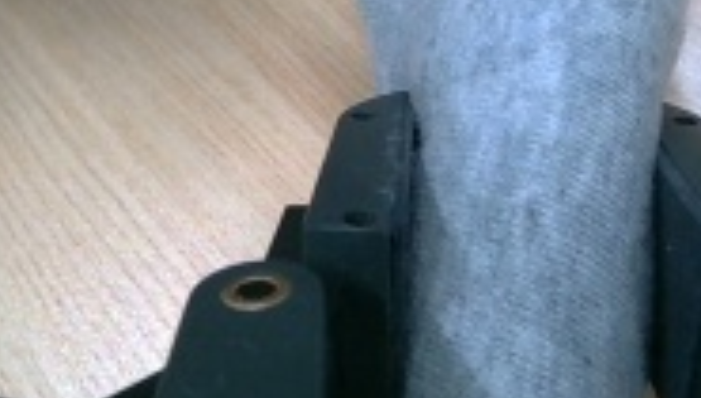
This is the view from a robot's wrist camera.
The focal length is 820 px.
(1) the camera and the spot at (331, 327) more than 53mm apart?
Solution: yes
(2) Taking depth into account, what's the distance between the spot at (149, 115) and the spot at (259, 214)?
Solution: 32mm
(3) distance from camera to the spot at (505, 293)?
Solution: 77mm
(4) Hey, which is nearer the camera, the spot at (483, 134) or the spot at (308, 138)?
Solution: the spot at (483, 134)
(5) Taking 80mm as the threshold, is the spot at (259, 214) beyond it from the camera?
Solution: yes
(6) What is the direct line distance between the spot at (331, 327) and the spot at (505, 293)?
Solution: 16mm
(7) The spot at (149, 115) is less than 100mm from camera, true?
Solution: no
